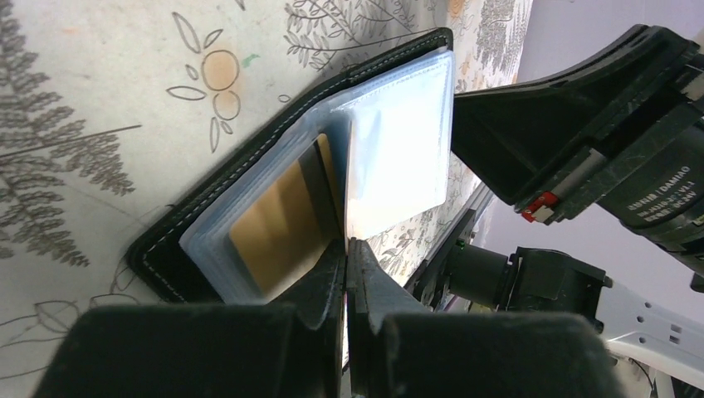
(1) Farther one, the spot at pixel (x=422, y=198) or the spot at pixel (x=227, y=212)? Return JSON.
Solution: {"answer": "spot at pixel (x=422, y=198)"}
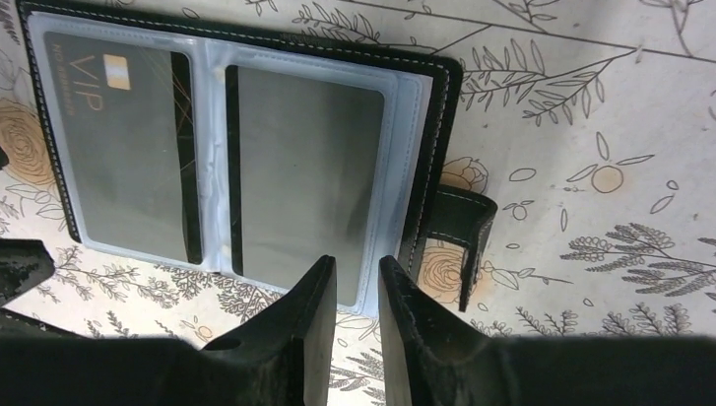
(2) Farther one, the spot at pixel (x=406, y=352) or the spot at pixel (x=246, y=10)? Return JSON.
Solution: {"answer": "spot at pixel (x=246, y=10)"}
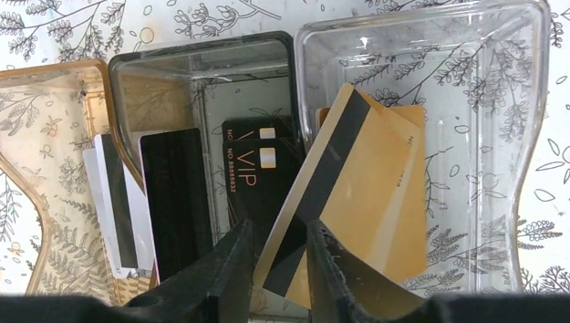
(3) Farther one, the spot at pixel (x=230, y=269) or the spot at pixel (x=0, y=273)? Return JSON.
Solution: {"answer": "spot at pixel (x=0, y=273)"}
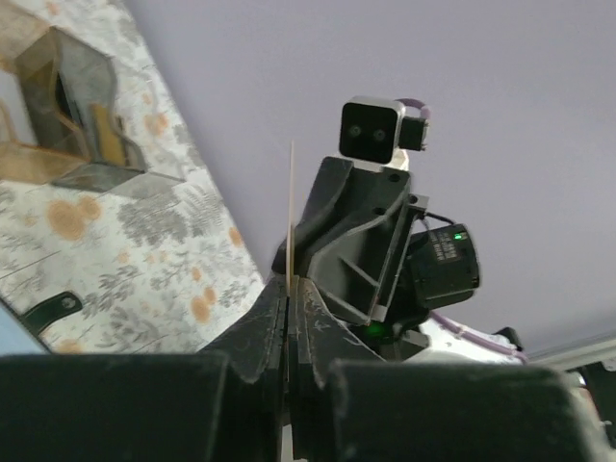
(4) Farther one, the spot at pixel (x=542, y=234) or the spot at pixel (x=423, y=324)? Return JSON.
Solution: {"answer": "spot at pixel (x=542, y=234)"}
